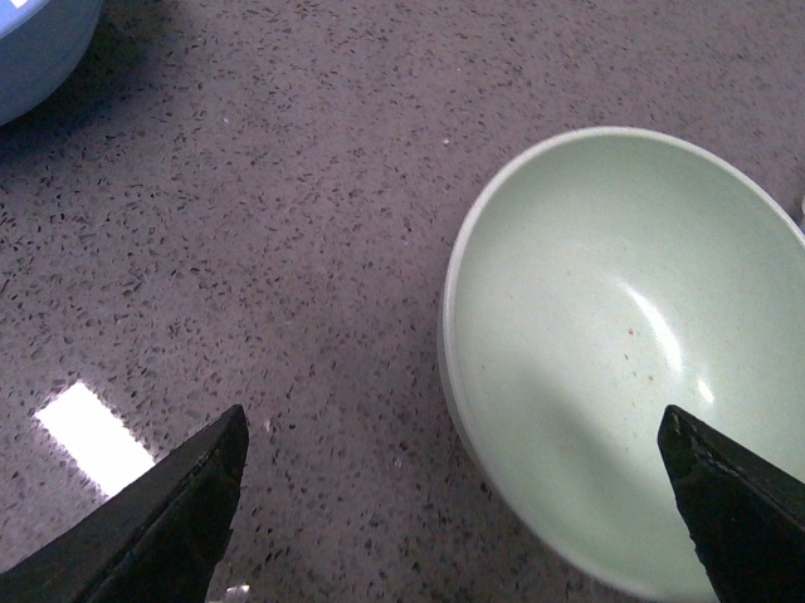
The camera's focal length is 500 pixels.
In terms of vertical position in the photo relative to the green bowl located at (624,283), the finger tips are further down.
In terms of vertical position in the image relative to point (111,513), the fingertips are further up.
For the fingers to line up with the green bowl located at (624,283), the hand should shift 79 millimetres right.
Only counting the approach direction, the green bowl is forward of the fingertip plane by 99 millimetres.
